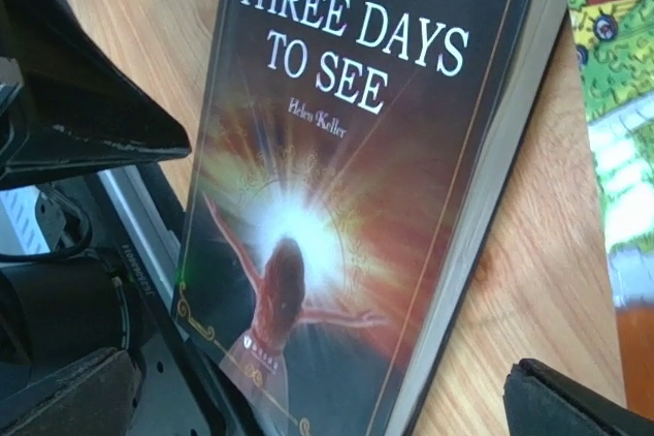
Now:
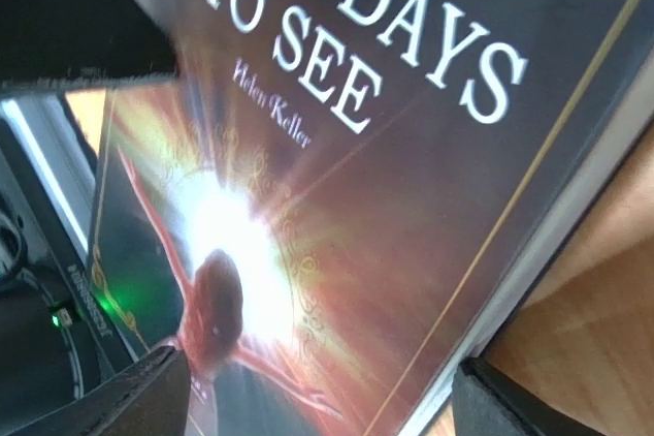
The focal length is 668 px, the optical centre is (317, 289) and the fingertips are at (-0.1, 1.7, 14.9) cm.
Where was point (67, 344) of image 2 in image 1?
[120, 300]
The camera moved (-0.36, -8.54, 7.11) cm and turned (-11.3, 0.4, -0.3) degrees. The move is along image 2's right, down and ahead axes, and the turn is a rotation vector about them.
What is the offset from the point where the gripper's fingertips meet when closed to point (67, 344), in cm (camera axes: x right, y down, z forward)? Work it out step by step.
In image 1: (120, 300)
Lens distortion: small
Corrected for the turn = (120, 300) rotated by (11.3, -0.4, 0.3) degrees = (112, 166)
Parallax in y = 166 − 344 = -178 px
Pixels from centre = 166 − 289 = -123 px
Depth = (focal length × move down − pixels from centre × move ahead) ÷ parallax = (668 × (-8.54) − (-123) × 7.11) ÷ (-178) = (-5704.72 − (-874.53)) ÷ (-178) = -4830.19 ÷ (-178) = 27.1 cm
Right of the camera = (x − centre x) × depth ÷ focal length = (67 − 317) × 27.1 ÷ 668 = -10.1 cm
Down from the camera = (y − centre y) × depth ÷ focal length = (344 − 289) × 27.1 ÷ 668 = 2.2 cm
Offset = (right, down, depth) − fingertips = (-10.1, 2.2, 27.1) − (-0.1, 1.7, 14.9) = (-10.0, 0.5, 12.2) cm
Would the fingertips close on that exact spot? no
